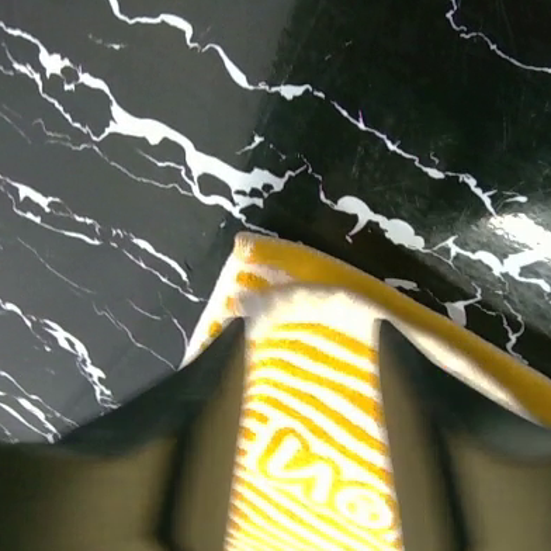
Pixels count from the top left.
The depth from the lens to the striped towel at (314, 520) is twenty-eight centimetres.
